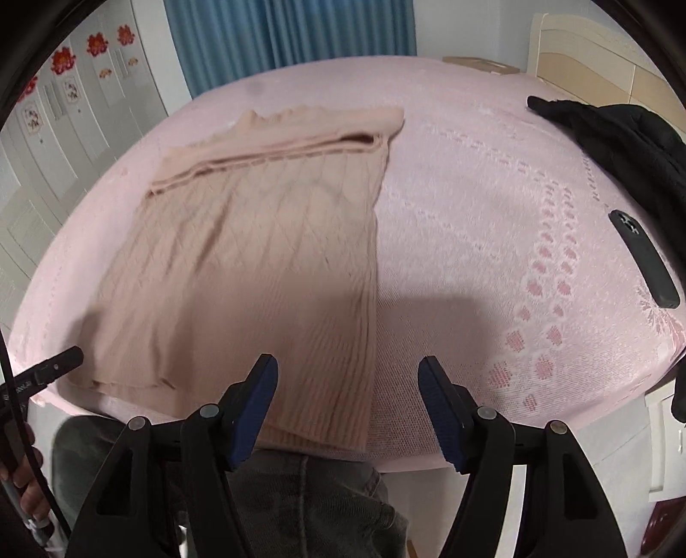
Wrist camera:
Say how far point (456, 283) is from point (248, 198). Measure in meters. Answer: 0.229
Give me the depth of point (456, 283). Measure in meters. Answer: 0.182
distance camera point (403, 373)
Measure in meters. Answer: 0.151
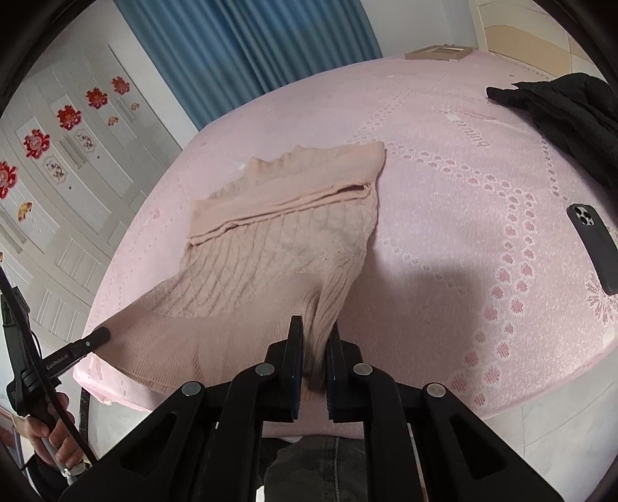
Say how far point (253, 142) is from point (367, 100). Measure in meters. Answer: 0.385
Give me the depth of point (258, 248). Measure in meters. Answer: 0.355
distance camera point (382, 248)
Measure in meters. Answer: 0.296
